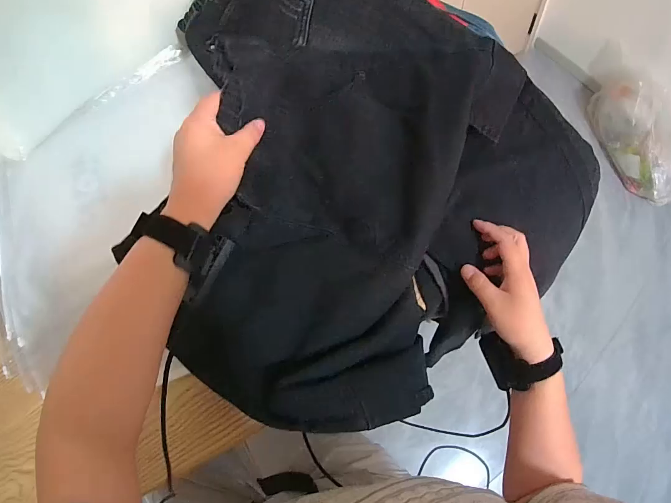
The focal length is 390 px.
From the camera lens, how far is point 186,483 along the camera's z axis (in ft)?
1.758

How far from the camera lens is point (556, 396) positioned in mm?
328

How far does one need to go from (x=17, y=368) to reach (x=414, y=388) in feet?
1.745

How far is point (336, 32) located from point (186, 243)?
0.328 m

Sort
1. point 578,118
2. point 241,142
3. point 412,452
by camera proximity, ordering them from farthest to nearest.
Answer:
point 578,118, point 412,452, point 241,142

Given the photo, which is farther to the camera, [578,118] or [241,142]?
[578,118]

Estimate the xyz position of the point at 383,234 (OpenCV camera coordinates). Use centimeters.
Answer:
(4.7, -1.6, 38.2)

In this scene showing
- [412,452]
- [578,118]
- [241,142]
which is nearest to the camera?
[241,142]

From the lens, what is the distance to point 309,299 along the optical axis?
1.237 feet

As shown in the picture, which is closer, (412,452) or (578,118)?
(412,452)

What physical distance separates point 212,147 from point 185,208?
0.056 m

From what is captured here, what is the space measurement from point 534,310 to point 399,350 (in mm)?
147

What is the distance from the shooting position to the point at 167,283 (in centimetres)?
26.0

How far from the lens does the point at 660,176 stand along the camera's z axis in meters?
1.155

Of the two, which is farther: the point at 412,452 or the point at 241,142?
the point at 412,452

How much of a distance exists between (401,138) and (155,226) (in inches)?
10.42

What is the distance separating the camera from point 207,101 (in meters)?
0.305

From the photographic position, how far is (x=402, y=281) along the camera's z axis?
377 mm

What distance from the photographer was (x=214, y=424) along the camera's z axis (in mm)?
372

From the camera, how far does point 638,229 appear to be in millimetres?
1240

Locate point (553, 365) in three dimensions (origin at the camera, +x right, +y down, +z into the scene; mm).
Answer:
(221, 119, 334)

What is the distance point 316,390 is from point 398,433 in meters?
0.828

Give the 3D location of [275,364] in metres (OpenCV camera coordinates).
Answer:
(-0.058, 0.111, 0.361)
